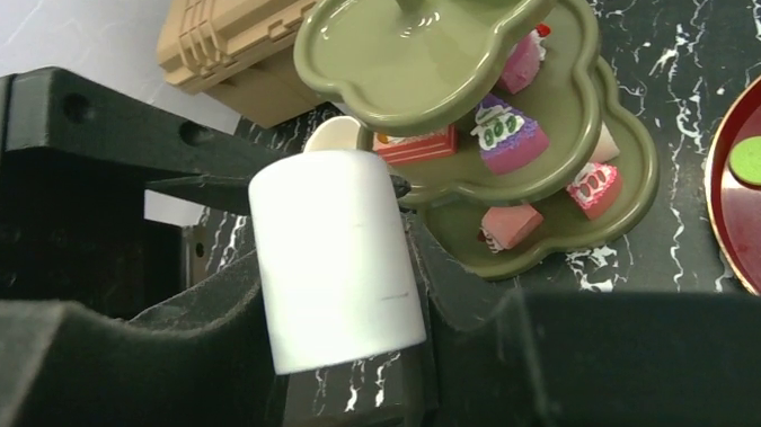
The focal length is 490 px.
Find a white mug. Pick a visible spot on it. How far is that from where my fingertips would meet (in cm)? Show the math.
Where the fingertips would meet: at (352, 224), depth: about 14.9 cm
White mug: at (339, 287), depth: about 8.3 cm
Forward = object depth - fingertip depth = 8.3 - 14.9 = -6.6 cm
Right of the fingertips: about 0.1 cm
Down from the fingertips: about 0.3 cm
Total distance = sqrt(forward^2 + right^2 + down^2) = sqrt((-6.6)^2 + 0.1^2 + 0.3^2) = 6.6 cm
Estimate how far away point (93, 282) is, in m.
0.134
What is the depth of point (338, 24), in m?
0.394
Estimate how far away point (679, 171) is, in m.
0.446
